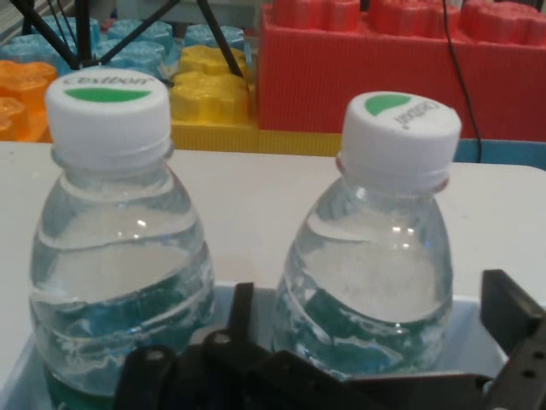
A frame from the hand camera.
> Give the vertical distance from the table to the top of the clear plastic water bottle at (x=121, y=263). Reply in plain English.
It reaches 19.1 centimetres.
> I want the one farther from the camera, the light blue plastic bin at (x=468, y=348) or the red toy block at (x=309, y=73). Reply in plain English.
That would be the red toy block.
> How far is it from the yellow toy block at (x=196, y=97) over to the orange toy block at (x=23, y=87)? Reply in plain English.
I get 24.7 centimetres.
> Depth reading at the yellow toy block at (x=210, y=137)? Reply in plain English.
It's 79.0 centimetres away.
